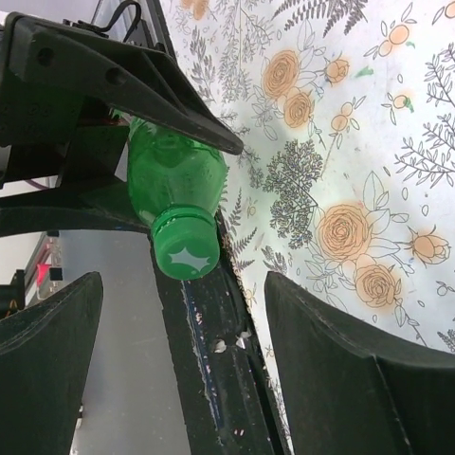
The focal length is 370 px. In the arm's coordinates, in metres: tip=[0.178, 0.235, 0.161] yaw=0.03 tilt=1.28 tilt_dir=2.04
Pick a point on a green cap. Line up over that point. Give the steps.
Green cap: at (185, 242)
Where the gripper would land: (376, 285)
Error right in the image ≈ -0.010 m
Error up in the image ≈ 0.017 m
Image right, in the arm's axes = (cos(yaw), sin(yaw)) = (cos(0.03), sin(0.03)) = (1.000, 0.030)
Image up, in the arm's axes = (-sin(yaw), cos(yaw)) = (-0.030, 1.000)
Move = error right · image right + error up · image up = -0.010 · (1.000, 0.030) + 0.017 · (-0.030, 1.000) = (-0.011, 0.017) m
Target = tip + move = (0.178, 0.235) + (-0.011, 0.017) = (0.167, 0.252) m
Length of the move = √((-0.011)² + 0.017²) = 0.02025 m
Lined up already (within 0.02 m)? 0.02025 ≥ 0.02, so no
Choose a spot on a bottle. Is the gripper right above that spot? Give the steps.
Bottle: at (177, 174)
Where the gripper would land: (376, 285)
Error right in the image ≈ -0.030 m
Error up in the image ≈ 0.056 m
Image right, in the arm's axes = (cos(yaw), sin(yaw)) = (cos(0.03), sin(0.03)) = (1.000, 0.030)
Image up, in the arm's axes = (-sin(yaw), cos(yaw)) = (-0.030, 1.000)
Move = error right · image right + error up · image up = -0.030 · (1.000, 0.030) + 0.056 · (-0.030, 1.000) = (-0.032, 0.055) m
Target = tip + move = (0.178, 0.235) + (-0.032, 0.055) = (0.146, 0.290) m
Length of the move = √((-0.032)² + 0.055²) = 0.064 m
Lined up (within 0.02 m)? 0.064 ≥ 0.02, so no
